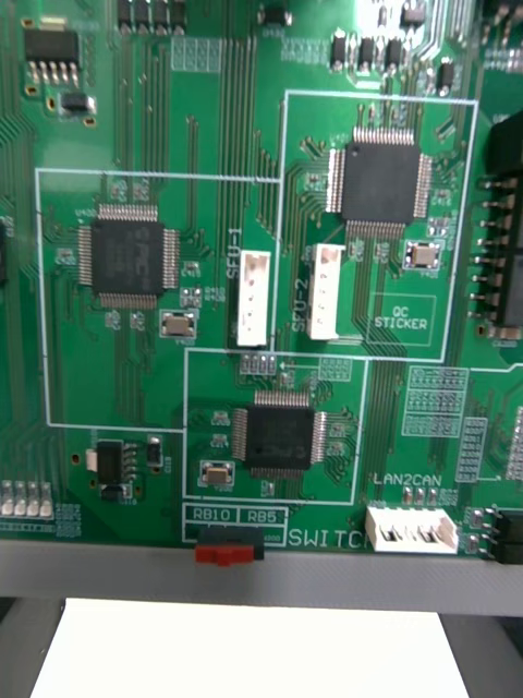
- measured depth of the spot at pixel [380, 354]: 0.062 meters
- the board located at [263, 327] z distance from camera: 0.058 meters
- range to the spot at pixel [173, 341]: 0.062 meters
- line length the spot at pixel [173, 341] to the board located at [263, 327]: 0.013 meters
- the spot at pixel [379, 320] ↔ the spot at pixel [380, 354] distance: 0.005 meters
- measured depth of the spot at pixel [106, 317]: 0.061 meters
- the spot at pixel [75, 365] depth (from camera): 0.062 meters
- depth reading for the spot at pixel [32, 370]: 0.062 meters
